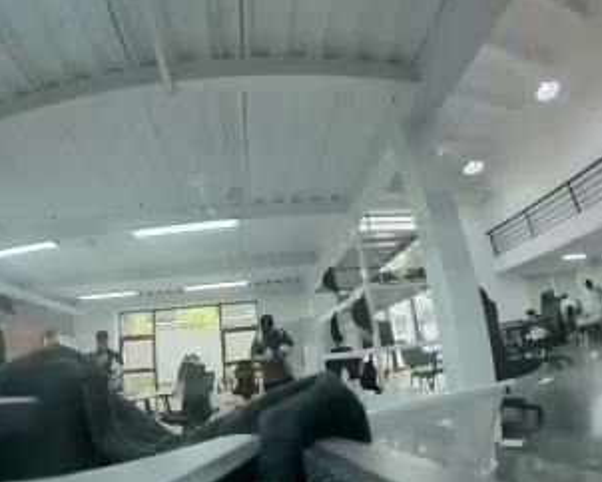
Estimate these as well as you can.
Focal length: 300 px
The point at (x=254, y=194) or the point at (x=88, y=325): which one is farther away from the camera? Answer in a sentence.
Comparing the point at (x=254, y=194) with the point at (x=88, y=325), the object at greater depth is the point at (x=88, y=325).
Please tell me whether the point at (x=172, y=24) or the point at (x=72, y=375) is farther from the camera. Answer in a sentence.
Comparing the point at (x=172, y=24) with the point at (x=72, y=375), the object at greater depth is the point at (x=172, y=24).
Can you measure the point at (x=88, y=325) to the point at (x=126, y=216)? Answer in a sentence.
The real-world distance between the point at (x=88, y=325) and the point at (x=126, y=216) is approximately 2.40 m.
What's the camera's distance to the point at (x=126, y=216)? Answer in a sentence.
The point at (x=126, y=216) is at a depth of 3.38 m.
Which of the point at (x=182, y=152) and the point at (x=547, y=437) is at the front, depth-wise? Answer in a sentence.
Comparing how far the point at (x=182, y=152) and the point at (x=547, y=437) are from the camera, the nearer is the point at (x=547, y=437).
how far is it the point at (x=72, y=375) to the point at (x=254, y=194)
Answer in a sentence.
The vector from the point at (x=72, y=375) to the point at (x=254, y=194) has a length of 3.38 m.
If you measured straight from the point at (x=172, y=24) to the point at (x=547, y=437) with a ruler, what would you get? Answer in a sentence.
The real-world distance between the point at (x=172, y=24) and the point at (x=547, y=437) is approximately 3.44 m.
